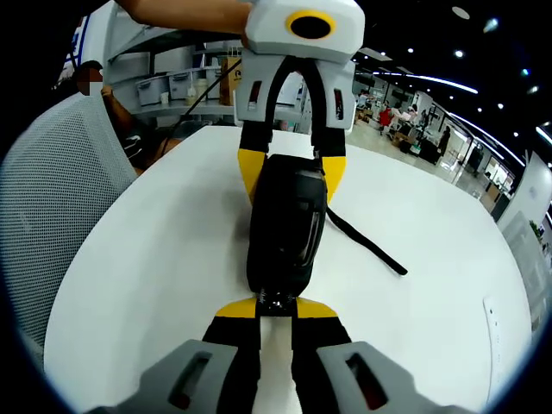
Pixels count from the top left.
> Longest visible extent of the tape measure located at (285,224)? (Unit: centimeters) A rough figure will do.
9 cm.
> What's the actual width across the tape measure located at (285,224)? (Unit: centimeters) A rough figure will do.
4 cm.
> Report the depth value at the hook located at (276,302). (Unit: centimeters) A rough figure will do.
11 cm.
